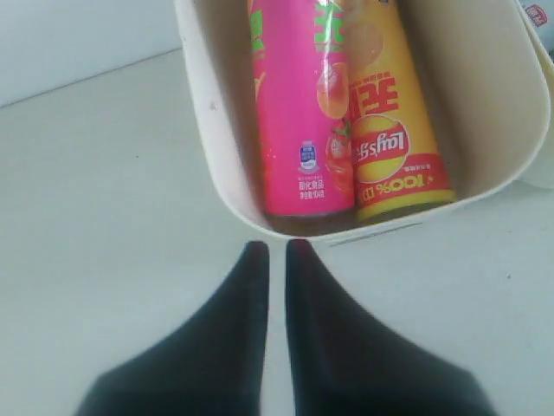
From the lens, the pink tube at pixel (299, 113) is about 0.28 m away.
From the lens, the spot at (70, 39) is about 0.38 m away.
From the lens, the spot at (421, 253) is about 0.35 m away.
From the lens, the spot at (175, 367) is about 0.06 m away.
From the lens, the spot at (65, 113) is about 0.46 m away.
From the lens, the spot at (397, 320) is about 0.33 m away.
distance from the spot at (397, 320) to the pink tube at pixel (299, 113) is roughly 0.18 m
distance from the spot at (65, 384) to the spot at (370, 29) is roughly 0.38 m
